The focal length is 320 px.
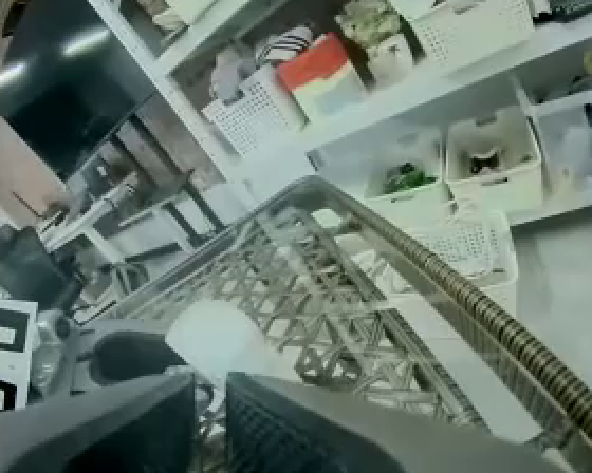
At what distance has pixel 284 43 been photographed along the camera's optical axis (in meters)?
0.838

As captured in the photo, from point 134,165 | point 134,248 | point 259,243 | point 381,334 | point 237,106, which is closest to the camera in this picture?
point 381,334

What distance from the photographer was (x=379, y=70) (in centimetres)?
80.9

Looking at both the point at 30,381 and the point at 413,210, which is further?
the point at 413,210

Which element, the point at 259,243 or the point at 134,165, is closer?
the point at 259,243

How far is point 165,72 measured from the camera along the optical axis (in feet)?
2.733

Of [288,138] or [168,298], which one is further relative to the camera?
[288,138]

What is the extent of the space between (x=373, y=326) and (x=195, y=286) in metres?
0.289

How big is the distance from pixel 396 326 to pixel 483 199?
736mm

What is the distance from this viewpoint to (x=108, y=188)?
1982 mm

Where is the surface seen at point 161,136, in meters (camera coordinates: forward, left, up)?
(1.799, 0.818, 0.633)

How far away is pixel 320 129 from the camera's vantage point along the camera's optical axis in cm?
85.6

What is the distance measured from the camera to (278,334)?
0.308 metres

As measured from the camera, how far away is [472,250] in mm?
919

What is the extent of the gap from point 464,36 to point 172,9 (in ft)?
2.279

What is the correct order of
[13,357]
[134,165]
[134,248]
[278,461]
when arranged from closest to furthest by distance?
[278,461] → [13,357] → [134,165] → [134,248]

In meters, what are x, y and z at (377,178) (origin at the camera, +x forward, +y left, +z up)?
(1.166, -0.298, 0.206)

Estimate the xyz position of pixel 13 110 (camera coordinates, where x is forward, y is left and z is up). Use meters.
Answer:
(1.242, 1.538, 0.712)

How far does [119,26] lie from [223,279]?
0.876 m

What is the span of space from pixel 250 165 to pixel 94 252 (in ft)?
9.585

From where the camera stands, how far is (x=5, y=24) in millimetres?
913

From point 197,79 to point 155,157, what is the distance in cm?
70.9

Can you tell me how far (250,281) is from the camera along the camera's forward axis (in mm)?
401
